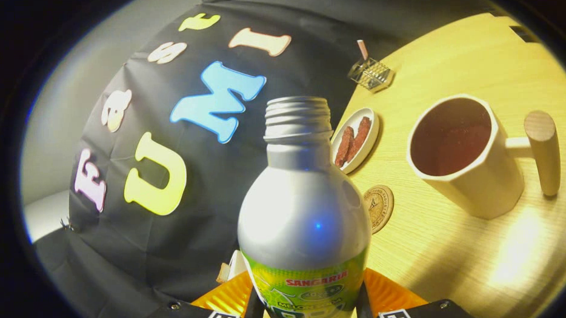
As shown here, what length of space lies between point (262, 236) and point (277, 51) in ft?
3.03

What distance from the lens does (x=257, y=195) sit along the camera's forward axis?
3.20 inches

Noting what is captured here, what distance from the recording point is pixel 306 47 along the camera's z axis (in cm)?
79.3

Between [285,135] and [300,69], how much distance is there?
818 mm

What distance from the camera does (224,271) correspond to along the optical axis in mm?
392

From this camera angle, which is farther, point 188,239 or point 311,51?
point 311,51

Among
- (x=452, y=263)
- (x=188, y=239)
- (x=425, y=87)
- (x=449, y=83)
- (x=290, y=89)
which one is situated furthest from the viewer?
(x=290, y=89)

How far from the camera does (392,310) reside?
0.06 meters

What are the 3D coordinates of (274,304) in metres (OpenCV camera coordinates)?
(-0.008, 0.087, 0.077)

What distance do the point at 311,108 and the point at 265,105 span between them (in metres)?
0.69

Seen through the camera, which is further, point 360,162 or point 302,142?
point 360,162

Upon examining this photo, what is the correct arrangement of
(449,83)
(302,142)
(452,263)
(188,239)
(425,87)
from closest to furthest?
(302,142), (452,263), (449,83), (425,87), (188,239)

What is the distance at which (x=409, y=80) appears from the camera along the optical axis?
1.312 ft

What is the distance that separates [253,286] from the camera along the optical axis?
0.10 m

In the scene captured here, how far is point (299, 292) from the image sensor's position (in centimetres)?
6.8

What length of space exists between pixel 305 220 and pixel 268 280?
39mm

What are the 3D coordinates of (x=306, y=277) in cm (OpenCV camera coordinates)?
(0.8, 5.4, 6.6)

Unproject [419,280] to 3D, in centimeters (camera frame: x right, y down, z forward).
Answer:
(14.3, 14.3, 13.4)

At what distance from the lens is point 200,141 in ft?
2.24

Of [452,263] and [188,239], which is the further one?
[188,239]

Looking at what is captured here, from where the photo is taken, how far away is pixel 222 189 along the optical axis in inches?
26.21

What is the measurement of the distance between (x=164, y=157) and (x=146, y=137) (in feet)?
0.47

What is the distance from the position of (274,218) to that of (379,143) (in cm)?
38.0
